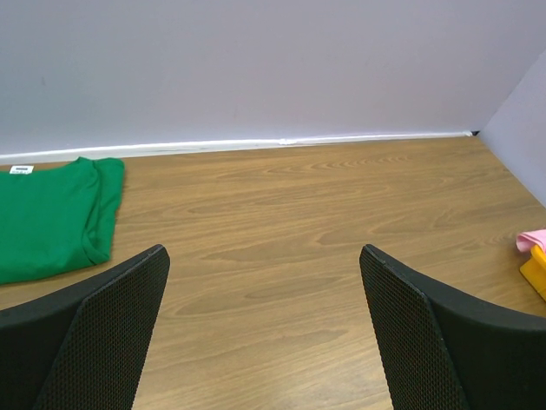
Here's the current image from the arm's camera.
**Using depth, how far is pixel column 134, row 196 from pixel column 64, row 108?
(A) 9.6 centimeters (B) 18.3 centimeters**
(B)

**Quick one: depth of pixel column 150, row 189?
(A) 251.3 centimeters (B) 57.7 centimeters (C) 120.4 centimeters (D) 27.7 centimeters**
(B)

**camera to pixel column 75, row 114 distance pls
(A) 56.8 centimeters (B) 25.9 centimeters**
(A)

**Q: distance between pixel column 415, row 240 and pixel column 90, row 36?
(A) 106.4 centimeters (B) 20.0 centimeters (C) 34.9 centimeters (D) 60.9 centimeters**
(D)

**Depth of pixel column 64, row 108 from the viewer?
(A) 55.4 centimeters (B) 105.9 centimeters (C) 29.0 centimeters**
(A)

